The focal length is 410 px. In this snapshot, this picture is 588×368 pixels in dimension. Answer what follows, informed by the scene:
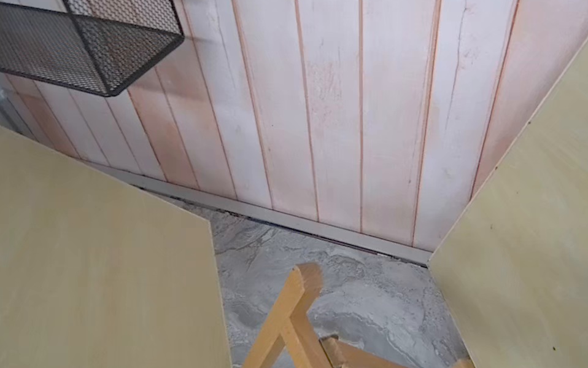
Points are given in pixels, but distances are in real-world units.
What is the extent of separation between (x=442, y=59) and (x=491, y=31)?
52 mm

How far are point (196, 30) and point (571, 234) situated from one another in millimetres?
450

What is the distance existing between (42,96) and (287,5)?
506mm

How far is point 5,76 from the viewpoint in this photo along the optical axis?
0.769 m

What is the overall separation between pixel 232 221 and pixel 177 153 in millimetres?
140

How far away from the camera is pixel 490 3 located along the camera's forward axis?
35.5 centimetres

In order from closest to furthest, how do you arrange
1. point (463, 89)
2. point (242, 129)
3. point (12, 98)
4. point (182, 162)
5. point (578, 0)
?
point (578, 0), point (463, 89), point (242, 129), point (182, 162), point (12, 98)

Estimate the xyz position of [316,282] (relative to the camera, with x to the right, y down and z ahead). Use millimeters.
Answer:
(15, 59, 259)

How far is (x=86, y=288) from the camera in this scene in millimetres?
334

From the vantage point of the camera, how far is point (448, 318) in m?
0.470

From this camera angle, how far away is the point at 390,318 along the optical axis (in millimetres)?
483

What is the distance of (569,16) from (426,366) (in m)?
0.350

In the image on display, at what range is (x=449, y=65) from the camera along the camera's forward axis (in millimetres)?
403

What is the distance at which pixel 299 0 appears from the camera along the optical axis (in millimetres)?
444

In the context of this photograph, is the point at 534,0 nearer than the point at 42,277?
No

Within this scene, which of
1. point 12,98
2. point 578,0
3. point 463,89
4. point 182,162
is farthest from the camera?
point 12,98

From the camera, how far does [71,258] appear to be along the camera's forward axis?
1.121ft

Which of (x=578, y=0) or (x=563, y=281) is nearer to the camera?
(x=563, y=281)

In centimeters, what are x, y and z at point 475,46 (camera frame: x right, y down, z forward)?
(17.1, -11.9, 38.1)

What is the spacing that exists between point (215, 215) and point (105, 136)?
247 millimetres

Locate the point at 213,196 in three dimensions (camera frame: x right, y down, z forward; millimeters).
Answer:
(-124, 23, 693)

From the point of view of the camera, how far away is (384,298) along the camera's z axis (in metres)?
0.503
